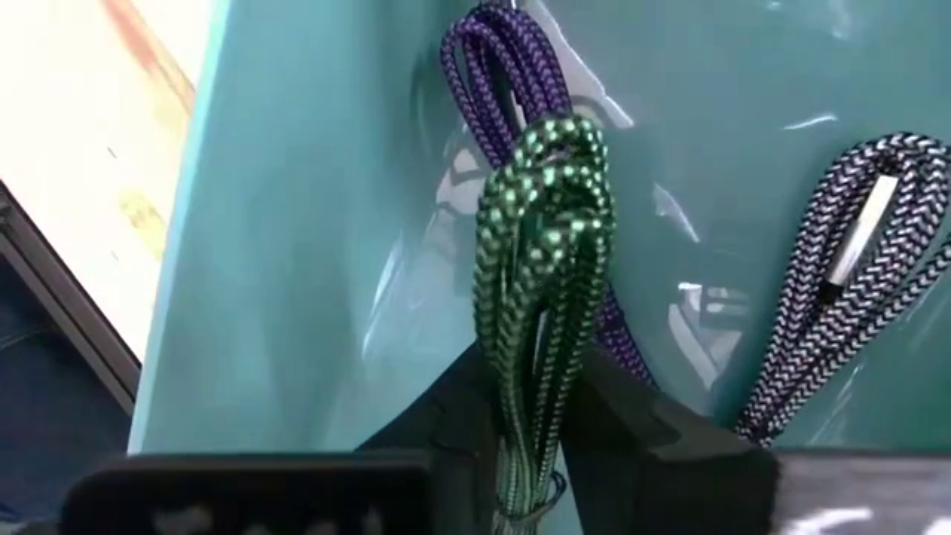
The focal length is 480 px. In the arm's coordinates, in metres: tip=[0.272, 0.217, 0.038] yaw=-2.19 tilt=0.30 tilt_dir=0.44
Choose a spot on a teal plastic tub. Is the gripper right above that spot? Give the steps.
Teal plastic tub: pixel (375, 305)
Going straight down, the gripper lands at: (530, 349)
Error right in the picture ≈ -0.061 m
Error up in the picture ≈ -0.006 m, ignoring height (the point only appears above the landing spot because of the viewpoint)
Picture right, in the arm's axes = (cos(yaw), sin(yaw)) = (cos(-2.19), sin(-2.19)) = (-0.580, -0.814)
Picture up, in the arm's axes = (-sin(yaw), cos(yaw)) = (0.814, -0.580)
Move = error right × picture right + error up × picture up = -0.061 × (-0.580, -0.814) + (-0.006) × (0.814, -0.580) = (0.030, 0.053) m
New position = tip + move = (0.272, 0.217) + (0.030, 0.053) = (0.302, 0.270) m
Distance to move = √(0.030² + 0.053²) = 0.061 m
Lined up (within 0.02 m)? 0.061 ≥ 0.02, so no
